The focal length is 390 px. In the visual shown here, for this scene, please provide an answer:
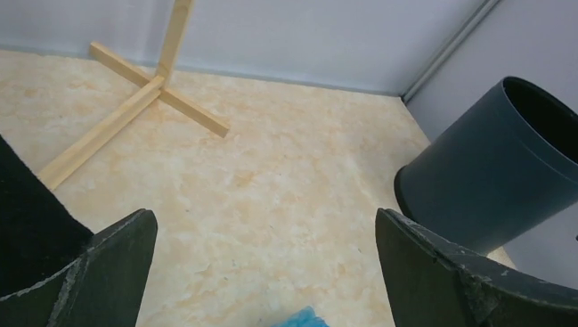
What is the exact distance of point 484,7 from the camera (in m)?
0.907

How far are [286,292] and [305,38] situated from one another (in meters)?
0.523

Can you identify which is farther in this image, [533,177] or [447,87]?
[447,87]

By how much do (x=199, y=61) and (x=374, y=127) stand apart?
0.414 meters

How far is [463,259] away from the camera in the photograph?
0.097 metres

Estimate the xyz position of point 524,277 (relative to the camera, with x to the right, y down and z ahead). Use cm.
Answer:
(5.2, 2.5, 8.8)

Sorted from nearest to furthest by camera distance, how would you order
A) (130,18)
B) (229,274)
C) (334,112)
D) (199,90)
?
(229,274), (130,18), (199,90), (334,112)

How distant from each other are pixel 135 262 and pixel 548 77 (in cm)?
91.6

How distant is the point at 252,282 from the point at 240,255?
0.041m

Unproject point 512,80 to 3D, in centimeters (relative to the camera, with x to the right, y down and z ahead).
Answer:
(36.9, -13.7, 65.9)

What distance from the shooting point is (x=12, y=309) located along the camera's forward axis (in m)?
0.064

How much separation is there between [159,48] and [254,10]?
7.44 inches

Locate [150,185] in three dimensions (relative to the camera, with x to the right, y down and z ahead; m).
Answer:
(-0.196, 0.031, 0.530)

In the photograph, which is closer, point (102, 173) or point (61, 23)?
point (102, 173)

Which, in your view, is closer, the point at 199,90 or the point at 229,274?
the point at 229,274

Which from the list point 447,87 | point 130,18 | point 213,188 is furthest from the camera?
point 447,87

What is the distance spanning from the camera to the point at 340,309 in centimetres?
54.7

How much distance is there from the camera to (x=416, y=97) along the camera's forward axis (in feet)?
3.565

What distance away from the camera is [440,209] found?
69.1 centimetres

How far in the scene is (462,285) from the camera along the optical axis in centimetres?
8.5

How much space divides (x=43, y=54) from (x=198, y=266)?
1.440 ft

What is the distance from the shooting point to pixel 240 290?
495mm

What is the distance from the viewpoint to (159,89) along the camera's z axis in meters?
0.630
